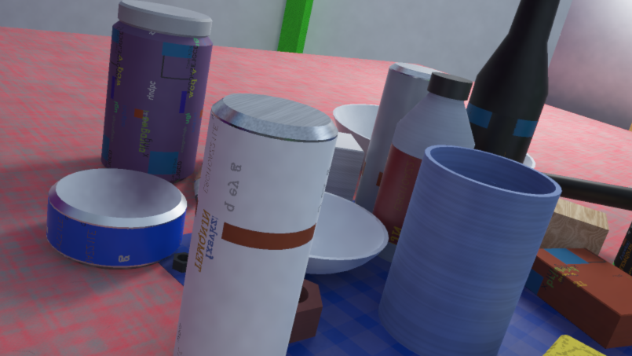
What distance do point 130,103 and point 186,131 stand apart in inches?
1.95

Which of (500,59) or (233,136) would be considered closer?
(233,136)

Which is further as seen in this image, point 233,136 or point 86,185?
point 86,185

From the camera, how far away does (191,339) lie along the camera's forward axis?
24.0 centimetres

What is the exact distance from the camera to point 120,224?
0.318 meters

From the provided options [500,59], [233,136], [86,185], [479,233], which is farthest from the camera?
[500,59]

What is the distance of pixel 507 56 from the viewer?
1.486 ft

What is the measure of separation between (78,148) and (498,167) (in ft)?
1.199

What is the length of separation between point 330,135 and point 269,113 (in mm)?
25

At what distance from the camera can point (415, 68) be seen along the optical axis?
463mm

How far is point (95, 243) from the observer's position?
31.8 centimetres

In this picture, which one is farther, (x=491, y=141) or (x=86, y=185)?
(x=491, y=141)

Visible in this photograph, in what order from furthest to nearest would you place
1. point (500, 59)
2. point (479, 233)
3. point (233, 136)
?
point (500, 59) → point (479, 233) → point (233, 136)

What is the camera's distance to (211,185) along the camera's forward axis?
0.716ft

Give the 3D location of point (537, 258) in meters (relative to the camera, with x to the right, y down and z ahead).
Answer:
(0.167, 0.061, 0.422)

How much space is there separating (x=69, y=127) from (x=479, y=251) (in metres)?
0.427

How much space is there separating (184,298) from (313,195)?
0.251 feet

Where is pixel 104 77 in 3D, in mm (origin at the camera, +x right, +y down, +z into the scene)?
(-295, -140, 764)

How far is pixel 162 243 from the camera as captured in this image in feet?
1.112

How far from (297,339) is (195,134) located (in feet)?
0.739

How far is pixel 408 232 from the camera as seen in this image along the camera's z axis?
32.0 cm

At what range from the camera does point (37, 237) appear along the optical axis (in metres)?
0.346

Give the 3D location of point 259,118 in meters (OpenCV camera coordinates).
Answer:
(-0.021, -0.022, 0.206)
